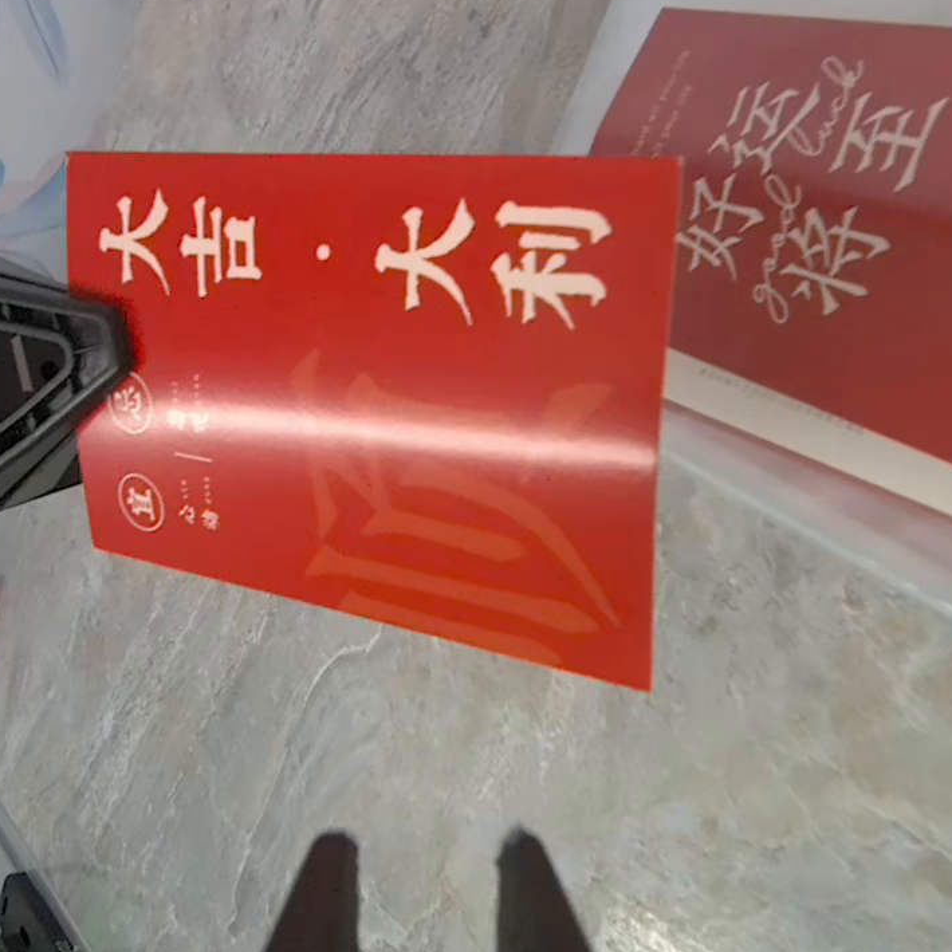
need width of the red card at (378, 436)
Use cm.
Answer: About 8.9 cm.
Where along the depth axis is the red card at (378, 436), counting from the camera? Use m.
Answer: It's about 0.182 m away.
